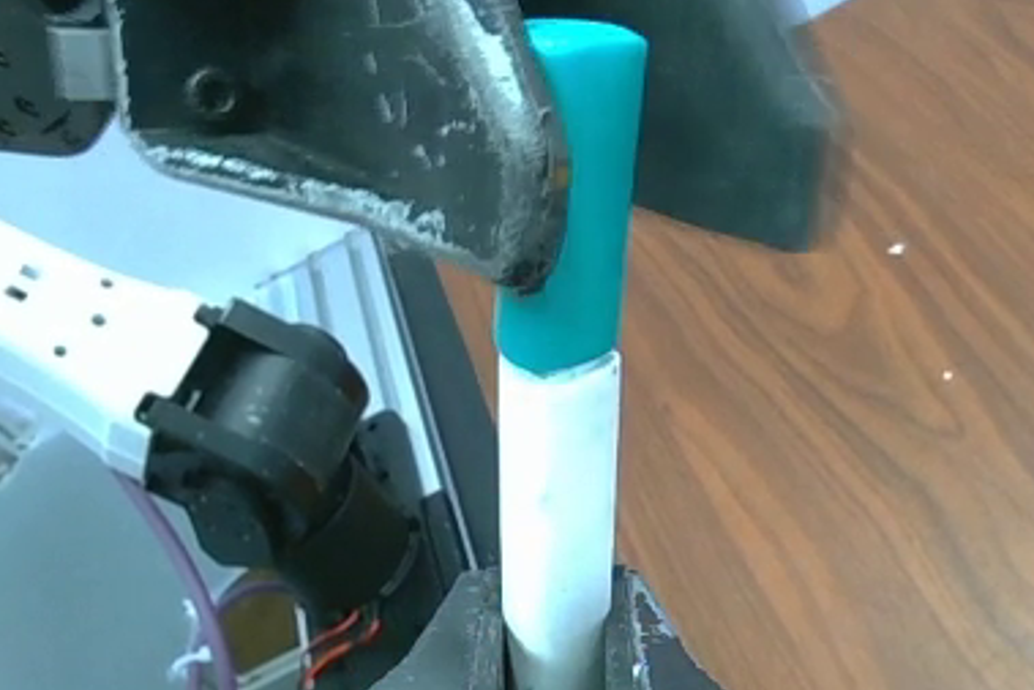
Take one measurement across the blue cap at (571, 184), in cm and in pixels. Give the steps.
Actual size ≈ 3.0 cm
Opposite edges: (553, 371), (588, 24)
Size in the image = √((588 - 553)² + (371 - 24)²) = 349 px
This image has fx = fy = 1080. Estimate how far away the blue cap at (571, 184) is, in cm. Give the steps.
Distance from the camera = focal length · actual size / size in the image = 1080 · 3.0 / 349 = 9.3 cm
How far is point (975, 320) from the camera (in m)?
0.472
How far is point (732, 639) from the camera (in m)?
0.425
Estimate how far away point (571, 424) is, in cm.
10.4
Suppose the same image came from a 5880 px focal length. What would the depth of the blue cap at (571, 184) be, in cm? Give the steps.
Distance from the camera = focal length · actual size / size in the image = 5880 · 3.0 / 349 = 50.5 cm
